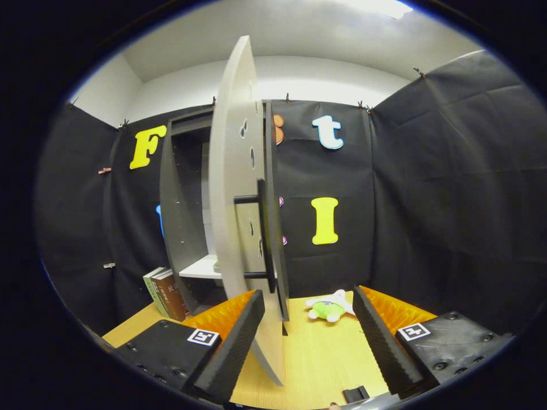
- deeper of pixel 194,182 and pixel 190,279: pixel 194,182
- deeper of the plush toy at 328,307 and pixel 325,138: pixel 325,138
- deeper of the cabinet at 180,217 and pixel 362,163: pixel 362,163
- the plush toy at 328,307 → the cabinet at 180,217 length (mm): 694
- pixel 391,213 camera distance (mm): 915
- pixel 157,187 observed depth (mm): 965
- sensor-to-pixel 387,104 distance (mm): 812
